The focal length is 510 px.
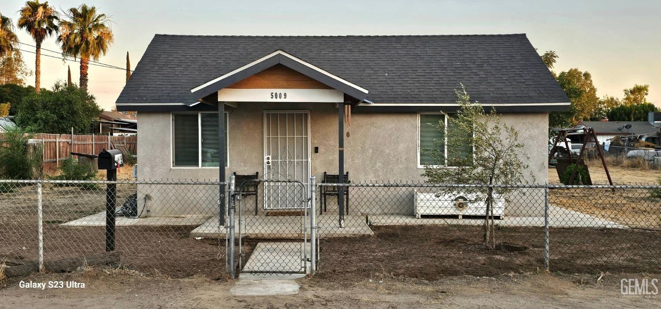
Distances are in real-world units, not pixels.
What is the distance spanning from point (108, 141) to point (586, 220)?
24128 mm

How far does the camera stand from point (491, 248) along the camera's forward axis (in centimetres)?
802

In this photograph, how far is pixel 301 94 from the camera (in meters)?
9.91

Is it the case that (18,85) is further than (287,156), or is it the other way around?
(18,85)

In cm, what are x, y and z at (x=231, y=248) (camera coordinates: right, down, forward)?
(-119, 112, 618)

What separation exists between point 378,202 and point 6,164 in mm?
13378

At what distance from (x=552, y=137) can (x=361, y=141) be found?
12429 mm

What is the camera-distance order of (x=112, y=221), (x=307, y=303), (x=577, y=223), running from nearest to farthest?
(x=307, y=303), (x=112, y=221), (x=577, y=223)

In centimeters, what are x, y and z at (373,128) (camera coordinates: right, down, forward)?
(99, -60, 1181)

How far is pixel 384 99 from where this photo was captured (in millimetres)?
11586

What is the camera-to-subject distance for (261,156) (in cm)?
1164

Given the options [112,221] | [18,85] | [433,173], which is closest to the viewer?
[112,221]

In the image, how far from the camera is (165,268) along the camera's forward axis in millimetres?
6836

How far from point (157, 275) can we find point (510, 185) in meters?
4.60

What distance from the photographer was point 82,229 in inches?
384

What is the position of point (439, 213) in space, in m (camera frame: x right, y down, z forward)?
(2.36, 1.28, 11.16)

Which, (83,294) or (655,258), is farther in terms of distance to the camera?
(655,258)

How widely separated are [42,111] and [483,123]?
27.4m

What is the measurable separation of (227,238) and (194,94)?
405 cm

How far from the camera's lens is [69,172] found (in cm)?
1673

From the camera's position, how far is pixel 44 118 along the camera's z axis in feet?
92.8

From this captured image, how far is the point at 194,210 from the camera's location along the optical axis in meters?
11.5

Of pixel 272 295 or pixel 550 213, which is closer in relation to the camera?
pixel 272 295
